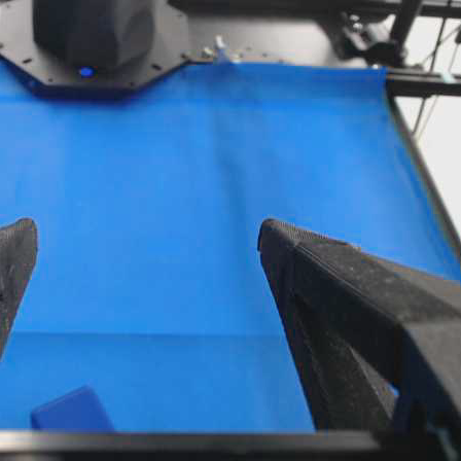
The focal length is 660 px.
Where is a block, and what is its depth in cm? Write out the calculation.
Location: (72, 413)
Opposite edges: (34, 409), (104, 409)
Size in pixels = 104 − 34 = 70 px
Physical size ≈ 4.1 cm
Distance from the camera = focal length × physical size ÷ size in pixels = 660 × 4.1 ÷ 70 = 38.7 cm
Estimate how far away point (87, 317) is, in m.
0.46
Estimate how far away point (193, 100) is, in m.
0.63
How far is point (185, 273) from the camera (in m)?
0.49
